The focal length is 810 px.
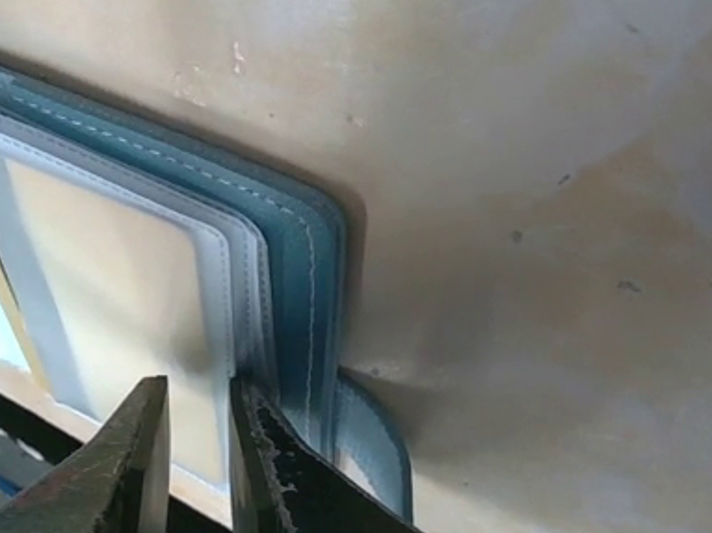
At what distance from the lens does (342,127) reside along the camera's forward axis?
3.85 inches

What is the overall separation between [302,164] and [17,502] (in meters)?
0.054

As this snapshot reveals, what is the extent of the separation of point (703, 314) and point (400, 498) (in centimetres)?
6.8

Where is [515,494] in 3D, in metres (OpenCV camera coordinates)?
(0.025, 0.037, 0.134)

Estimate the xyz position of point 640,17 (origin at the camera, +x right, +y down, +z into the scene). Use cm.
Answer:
(2.3, -2.1, 7.2)

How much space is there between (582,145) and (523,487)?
0.219ft

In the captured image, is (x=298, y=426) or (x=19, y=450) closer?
(x=298, y=426)

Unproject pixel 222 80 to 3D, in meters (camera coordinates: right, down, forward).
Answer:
(-0.017, -0.024, 0.102)

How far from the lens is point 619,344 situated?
0.099 meters

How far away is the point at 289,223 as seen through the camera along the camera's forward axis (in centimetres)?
11.0

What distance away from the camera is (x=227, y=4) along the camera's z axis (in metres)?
0.094

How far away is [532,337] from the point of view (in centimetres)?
10.6

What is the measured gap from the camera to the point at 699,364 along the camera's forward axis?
0.095m

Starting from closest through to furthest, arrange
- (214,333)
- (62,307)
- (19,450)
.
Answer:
(214,333)
(62,307)
(19,450)

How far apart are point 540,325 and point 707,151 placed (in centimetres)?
3.3

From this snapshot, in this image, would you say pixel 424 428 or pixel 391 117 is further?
pixel 424 428

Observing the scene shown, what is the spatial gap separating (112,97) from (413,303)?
5.4cm

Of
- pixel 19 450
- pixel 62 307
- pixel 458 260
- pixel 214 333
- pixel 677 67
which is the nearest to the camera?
pixel 677 67

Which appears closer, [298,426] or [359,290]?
[359,290]

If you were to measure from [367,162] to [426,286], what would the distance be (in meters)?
0.020

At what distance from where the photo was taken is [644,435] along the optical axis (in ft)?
0.354

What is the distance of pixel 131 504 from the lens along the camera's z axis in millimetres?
86

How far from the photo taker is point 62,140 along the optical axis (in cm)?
12.1
